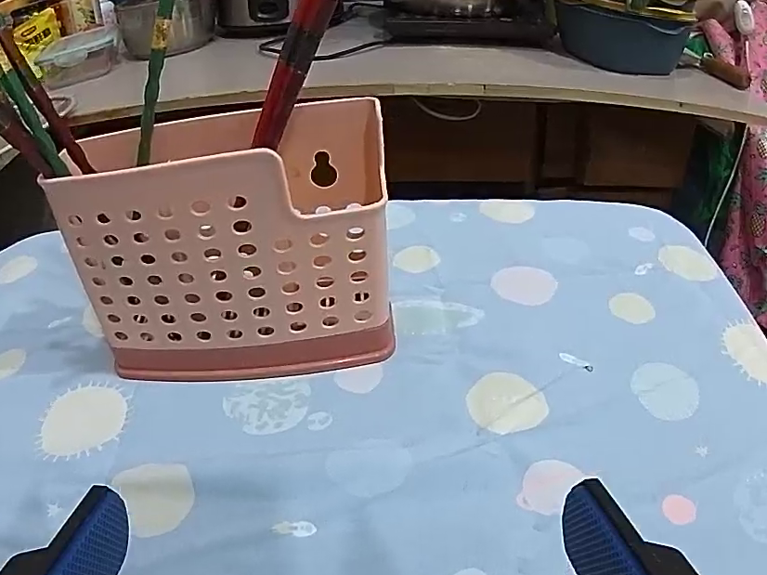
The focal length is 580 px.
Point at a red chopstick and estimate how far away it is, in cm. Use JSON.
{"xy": [315, 11], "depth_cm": 21.9}
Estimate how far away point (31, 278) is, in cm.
46.3
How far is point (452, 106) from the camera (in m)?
0.77
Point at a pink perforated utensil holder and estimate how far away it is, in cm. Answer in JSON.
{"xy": [227, 259], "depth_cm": 29.9}
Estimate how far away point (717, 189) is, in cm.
81.7
